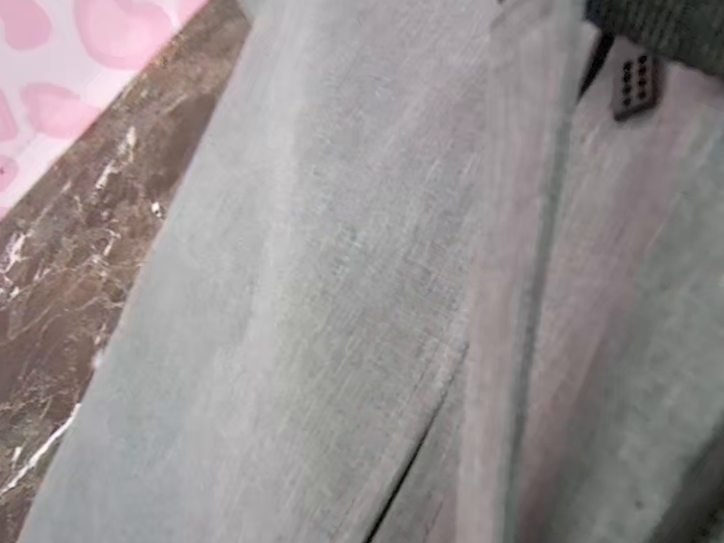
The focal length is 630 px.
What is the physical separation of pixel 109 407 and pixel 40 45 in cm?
30.6

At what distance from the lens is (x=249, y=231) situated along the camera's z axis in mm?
222

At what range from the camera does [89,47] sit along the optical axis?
0.50 meters

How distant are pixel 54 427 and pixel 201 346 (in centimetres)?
20.3

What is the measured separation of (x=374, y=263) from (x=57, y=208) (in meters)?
0.37

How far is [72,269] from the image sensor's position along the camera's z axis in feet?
1.44

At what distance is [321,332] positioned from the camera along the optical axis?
174mm

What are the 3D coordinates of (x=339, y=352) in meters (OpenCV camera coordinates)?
(-0.004, 0.020, 0.167)

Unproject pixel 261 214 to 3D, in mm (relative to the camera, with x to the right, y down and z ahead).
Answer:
(-30, -16, 219)

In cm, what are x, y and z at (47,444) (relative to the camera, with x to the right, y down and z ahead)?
(-16.9, 9.3, 39.0)

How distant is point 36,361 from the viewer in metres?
0.43

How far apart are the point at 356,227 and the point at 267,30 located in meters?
0.11

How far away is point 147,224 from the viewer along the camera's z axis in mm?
409

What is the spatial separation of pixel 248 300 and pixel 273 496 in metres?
0.06

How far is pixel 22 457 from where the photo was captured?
0.40m

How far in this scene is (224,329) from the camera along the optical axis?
0.22 m

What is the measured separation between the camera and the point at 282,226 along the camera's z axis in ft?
0.67

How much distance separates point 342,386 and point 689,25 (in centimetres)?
11.5
